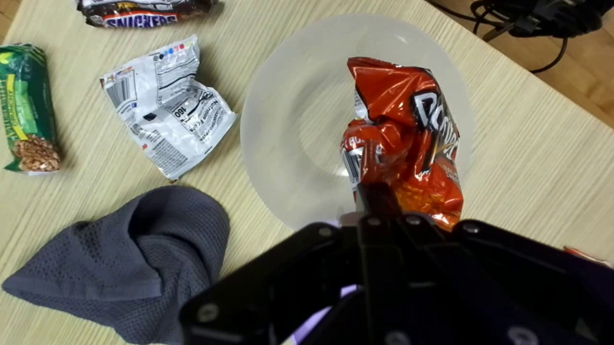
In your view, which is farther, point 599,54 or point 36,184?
point 599,54

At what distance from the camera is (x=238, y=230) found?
41.3 cm

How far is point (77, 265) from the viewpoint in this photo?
38.9 cm

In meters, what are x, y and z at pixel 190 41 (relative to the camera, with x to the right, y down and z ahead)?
(-0.118, -0.130, 0.347)

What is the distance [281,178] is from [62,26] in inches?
11.24

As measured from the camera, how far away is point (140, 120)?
1.150 feet

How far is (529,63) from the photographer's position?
42.13 inches

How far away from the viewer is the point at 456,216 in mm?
171

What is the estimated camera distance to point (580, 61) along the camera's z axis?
3.490 feet

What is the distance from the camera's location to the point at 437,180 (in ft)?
0.555

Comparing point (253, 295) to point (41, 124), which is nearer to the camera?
point (253, 295)

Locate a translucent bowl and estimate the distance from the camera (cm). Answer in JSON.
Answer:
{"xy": [271, 120], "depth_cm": 34.8}

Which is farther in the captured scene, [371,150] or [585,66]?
[585,66]

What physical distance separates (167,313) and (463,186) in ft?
1.205

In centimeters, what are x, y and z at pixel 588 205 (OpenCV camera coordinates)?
(32.3, 3.8, 40.9)

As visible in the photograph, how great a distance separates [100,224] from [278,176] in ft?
0.644

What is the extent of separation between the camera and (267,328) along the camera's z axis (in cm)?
9.1

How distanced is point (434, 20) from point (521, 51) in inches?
34.86
